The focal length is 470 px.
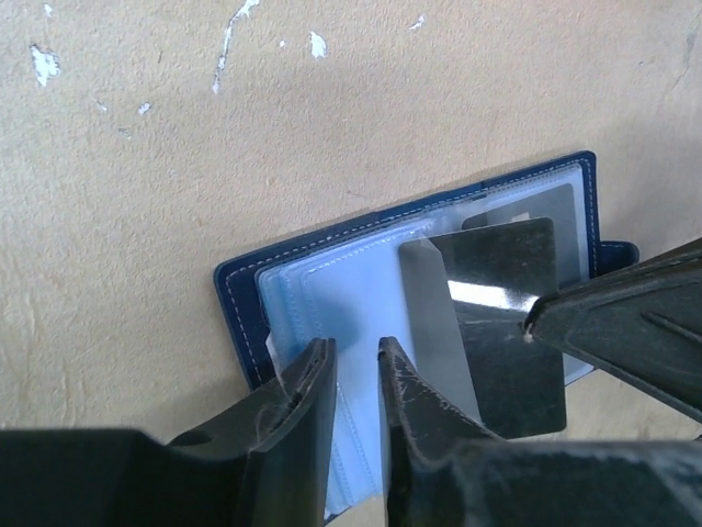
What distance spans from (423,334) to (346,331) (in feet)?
0.10

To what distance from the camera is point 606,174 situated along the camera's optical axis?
0.674 feet

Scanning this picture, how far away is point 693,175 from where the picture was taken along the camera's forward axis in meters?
0.23

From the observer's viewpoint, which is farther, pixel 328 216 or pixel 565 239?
pixel 565 239

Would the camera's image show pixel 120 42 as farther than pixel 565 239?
No

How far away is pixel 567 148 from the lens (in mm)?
193

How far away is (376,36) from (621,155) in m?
0.13

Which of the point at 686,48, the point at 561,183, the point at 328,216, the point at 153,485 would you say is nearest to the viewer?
the point at 153,485

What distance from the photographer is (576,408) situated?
23.0cm

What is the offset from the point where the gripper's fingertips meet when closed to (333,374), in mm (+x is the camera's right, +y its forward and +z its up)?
(-7, 1, -9)

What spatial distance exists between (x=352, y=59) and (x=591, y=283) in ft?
0.36

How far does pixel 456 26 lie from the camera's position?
0.529 ft

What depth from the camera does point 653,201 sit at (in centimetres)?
22.3

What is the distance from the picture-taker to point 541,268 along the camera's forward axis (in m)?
0.18

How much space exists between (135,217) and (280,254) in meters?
0.04

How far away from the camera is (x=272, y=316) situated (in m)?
0.15

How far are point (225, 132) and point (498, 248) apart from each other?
103 millimetres

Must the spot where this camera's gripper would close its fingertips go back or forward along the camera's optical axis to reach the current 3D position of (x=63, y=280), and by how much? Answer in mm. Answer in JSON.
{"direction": "back", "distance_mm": 19}

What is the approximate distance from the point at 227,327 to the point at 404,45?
0.353 ft

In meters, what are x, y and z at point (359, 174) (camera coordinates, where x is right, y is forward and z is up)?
(0.003, 0.157, 0.030)

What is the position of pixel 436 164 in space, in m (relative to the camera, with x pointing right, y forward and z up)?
(0.031, 0.168, 0.036)

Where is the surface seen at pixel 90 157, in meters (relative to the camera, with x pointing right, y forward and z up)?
(-0.067, 0.126, 0.027)

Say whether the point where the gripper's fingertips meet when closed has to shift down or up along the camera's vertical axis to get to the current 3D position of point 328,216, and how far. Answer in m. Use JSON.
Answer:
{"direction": "up", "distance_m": 0.042}

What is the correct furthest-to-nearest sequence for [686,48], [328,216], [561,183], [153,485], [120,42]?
[686,48] → [561,183] → [328,216] → [120,42] → [153,485]

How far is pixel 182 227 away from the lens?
138 millimetres

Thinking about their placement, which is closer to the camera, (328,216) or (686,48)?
(328,216)

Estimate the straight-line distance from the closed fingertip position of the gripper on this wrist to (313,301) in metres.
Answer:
0.02
